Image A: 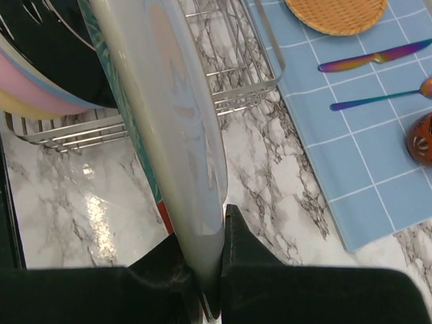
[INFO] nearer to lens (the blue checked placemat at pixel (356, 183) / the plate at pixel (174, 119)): the plate
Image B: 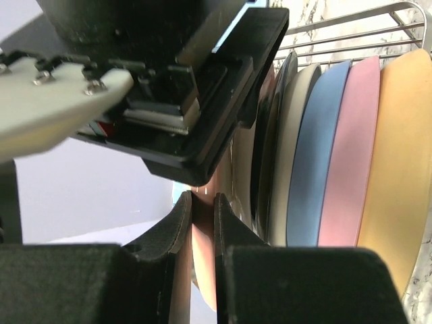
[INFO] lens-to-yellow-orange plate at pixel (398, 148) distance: 137 mm
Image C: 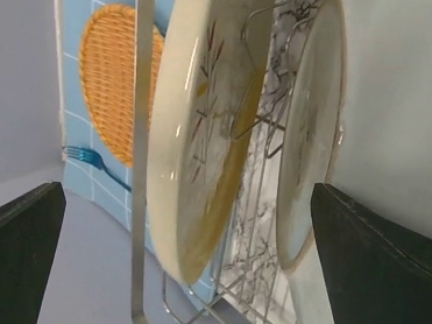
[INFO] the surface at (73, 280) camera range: 546 mm
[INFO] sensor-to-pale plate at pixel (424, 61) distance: 126 mm
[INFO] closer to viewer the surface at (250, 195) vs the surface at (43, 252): the surface at (43, 252)
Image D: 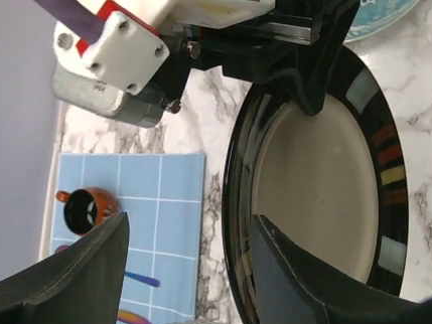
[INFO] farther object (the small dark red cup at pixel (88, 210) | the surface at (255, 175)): the small dark red cup at pixel (88, 210)
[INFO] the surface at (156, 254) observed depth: 607 mm
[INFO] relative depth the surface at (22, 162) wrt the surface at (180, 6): 553 mm
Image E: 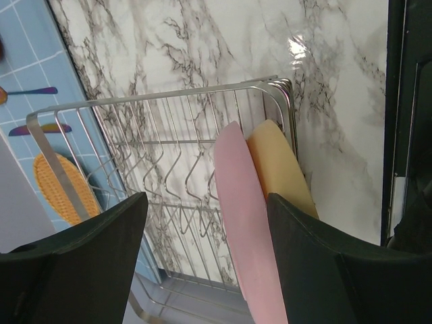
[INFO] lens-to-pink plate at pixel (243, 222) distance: 163 mm
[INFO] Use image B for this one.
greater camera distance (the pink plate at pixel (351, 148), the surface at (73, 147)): the surface at (73, 147)
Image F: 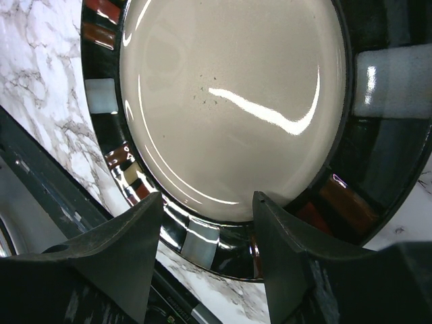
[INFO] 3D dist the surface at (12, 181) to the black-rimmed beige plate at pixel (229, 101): 609 mm
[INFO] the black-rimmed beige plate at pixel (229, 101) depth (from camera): 150 mm
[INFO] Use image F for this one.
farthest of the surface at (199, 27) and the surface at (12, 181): the surface at (12, 181)
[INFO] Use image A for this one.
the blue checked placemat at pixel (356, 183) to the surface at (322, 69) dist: 184 mm
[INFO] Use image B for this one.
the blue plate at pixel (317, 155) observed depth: 170 mm
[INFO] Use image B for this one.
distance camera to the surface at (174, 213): 108 mm
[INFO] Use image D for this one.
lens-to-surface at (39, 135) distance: 716 mm
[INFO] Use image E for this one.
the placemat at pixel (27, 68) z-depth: 439 mm
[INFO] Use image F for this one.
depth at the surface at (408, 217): 132 mm
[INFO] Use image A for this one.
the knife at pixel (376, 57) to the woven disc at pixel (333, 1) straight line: 117 mm
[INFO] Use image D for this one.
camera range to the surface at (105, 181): 670 mm
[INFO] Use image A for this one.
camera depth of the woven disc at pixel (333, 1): 517 mm
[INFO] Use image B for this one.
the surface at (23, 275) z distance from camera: 32 mm
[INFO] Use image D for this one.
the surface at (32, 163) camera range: 705 mm
